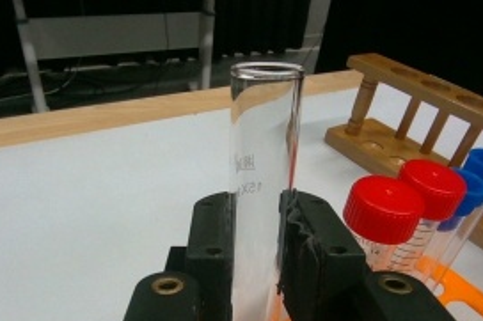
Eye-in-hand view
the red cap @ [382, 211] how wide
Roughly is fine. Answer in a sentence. Width-wise, the red cap @ [382, 211] comes in at 2 cm.
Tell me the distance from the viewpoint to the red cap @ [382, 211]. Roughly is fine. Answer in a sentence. The z-distance from the camera to the red cap @ [382, 211] is 10 cm.
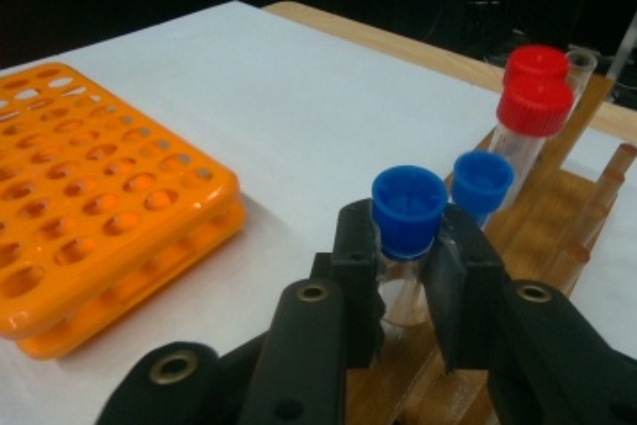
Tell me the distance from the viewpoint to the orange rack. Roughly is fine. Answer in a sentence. The z-distance from the camera to the orange rack is 21 cm.
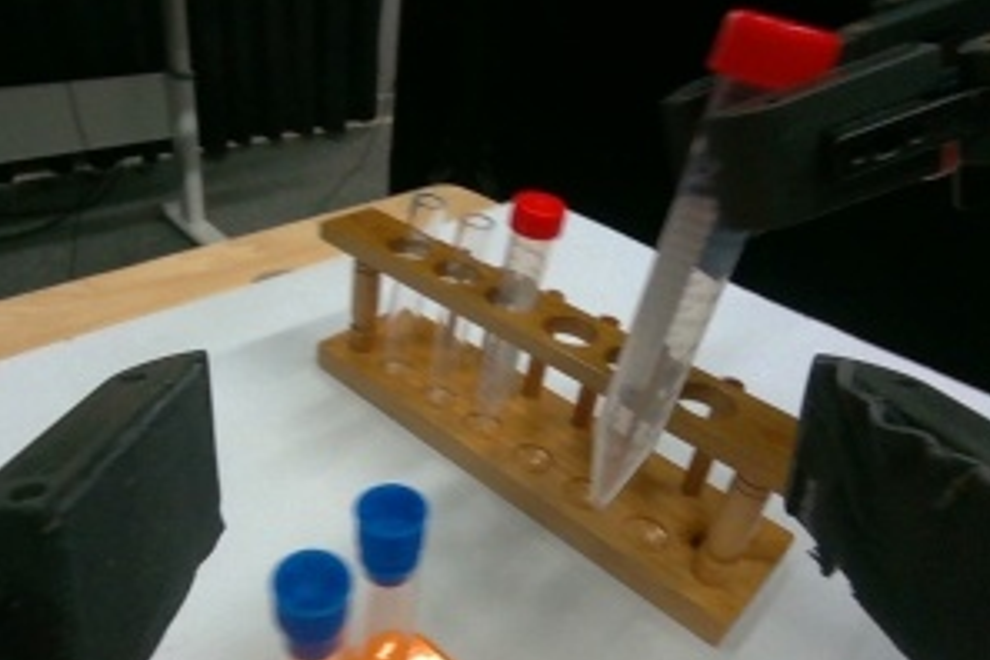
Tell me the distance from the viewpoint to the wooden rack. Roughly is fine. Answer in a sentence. The z-distance from the camera to the wooden rack is 30 cm.
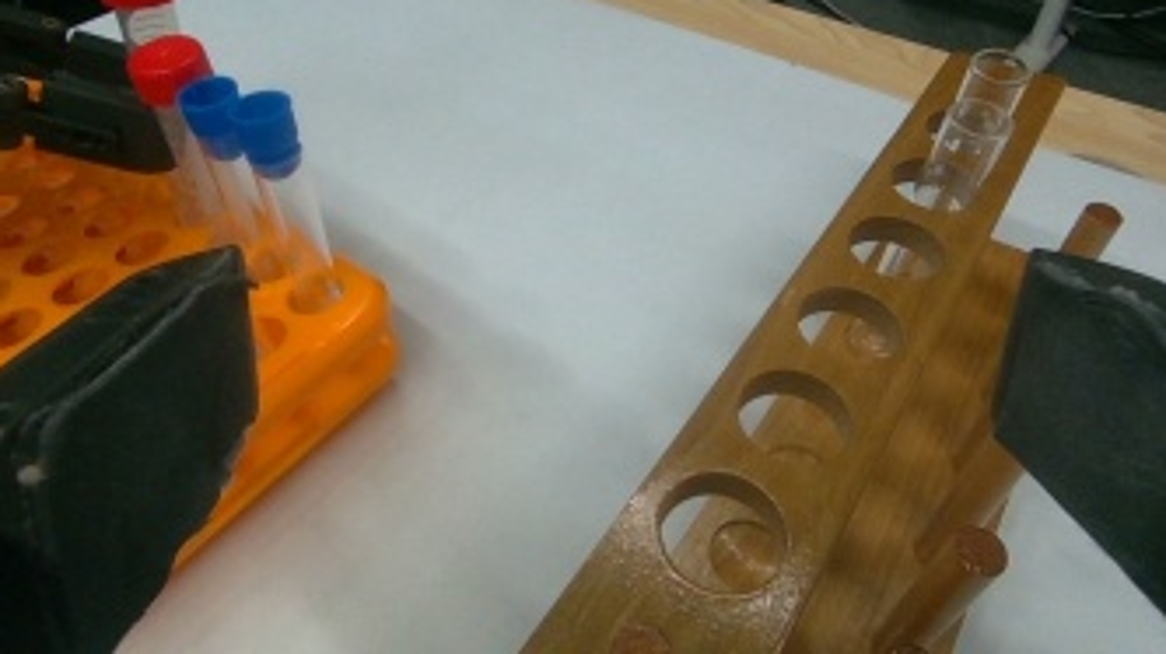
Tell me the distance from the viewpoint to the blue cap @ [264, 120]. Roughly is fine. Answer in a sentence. The z-distance from the camera to the blue cap @ [264, 120] is 19 cm.
